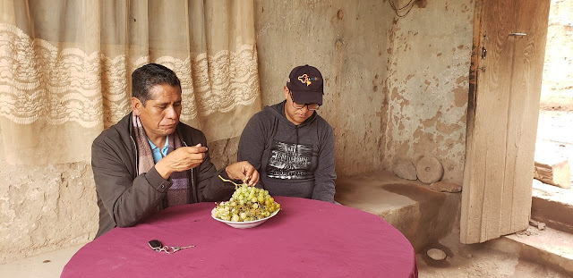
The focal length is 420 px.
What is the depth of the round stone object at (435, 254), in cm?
395.0
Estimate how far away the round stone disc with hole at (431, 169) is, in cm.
437.5
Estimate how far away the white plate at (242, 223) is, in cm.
167.9
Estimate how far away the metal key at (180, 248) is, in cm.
151.5
